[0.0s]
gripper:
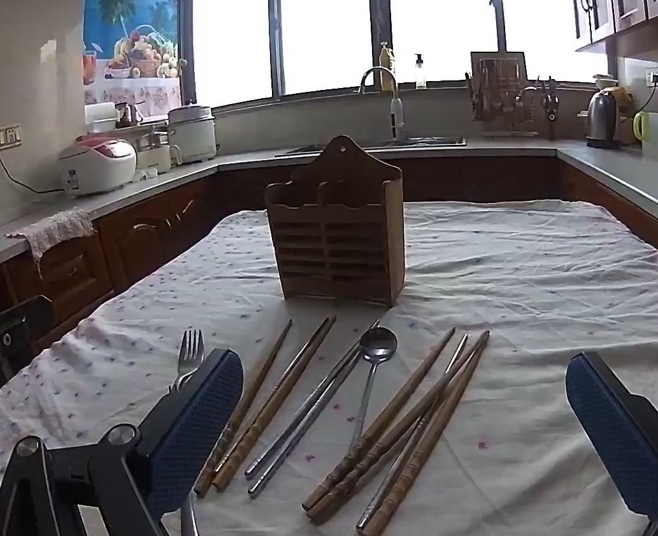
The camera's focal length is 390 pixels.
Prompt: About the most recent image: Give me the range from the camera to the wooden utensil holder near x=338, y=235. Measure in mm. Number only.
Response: 432

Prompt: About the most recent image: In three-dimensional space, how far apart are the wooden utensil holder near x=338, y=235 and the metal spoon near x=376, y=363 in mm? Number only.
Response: 152

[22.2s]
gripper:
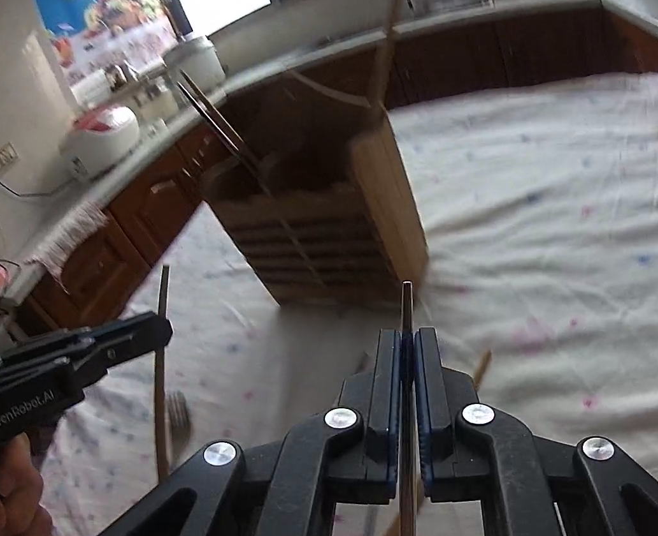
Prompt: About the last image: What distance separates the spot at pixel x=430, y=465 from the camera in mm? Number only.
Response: 67

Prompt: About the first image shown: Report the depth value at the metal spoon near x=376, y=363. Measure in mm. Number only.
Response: 345

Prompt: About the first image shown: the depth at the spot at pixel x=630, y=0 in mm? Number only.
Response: 800

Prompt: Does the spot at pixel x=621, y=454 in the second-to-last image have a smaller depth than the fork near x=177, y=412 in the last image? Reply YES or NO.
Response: YES.

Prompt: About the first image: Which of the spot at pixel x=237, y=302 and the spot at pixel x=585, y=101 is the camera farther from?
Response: spot at pixel x=585, y=101

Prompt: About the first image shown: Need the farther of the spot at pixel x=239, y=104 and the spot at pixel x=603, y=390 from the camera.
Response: spot at pixel x=239, y=104

